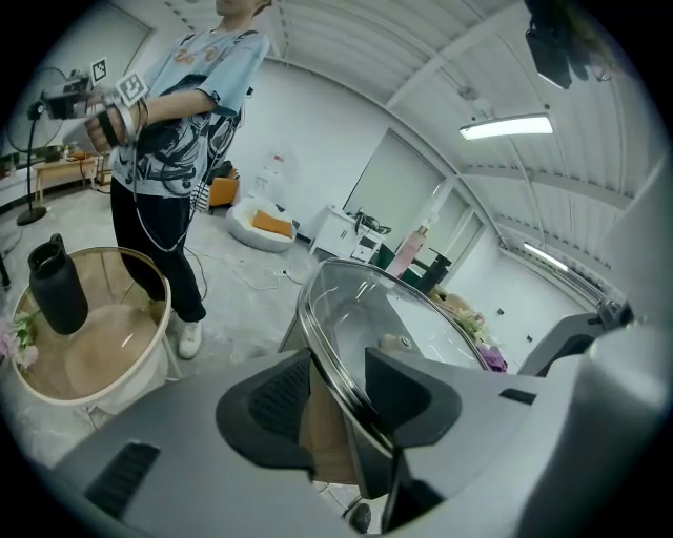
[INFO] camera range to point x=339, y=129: 2097 millimeters
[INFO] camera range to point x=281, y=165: 2122 millimeters
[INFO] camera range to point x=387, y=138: 2276 millimeters
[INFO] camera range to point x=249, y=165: 2164 millimeters
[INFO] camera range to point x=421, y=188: 2780 millimeters
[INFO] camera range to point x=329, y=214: 2299 millimeters
